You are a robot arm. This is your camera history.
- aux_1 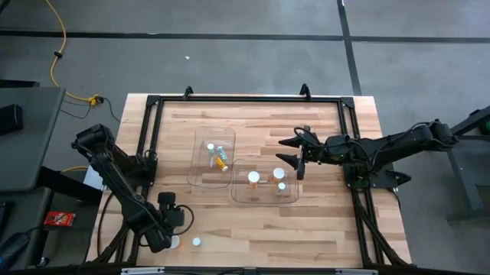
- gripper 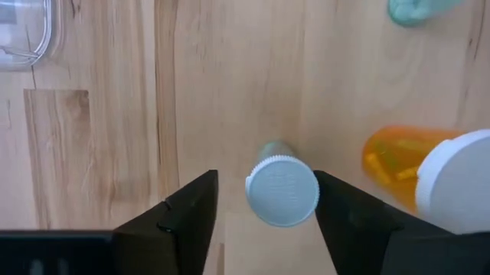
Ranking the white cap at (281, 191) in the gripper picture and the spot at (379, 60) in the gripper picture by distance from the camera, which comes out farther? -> the spot at (379, 60) in the gripper picture
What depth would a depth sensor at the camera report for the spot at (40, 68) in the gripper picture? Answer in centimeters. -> around 15.4 centimetres
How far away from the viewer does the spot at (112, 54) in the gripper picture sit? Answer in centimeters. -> around 15.0 centimetres
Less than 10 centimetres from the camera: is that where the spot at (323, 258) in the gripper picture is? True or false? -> false
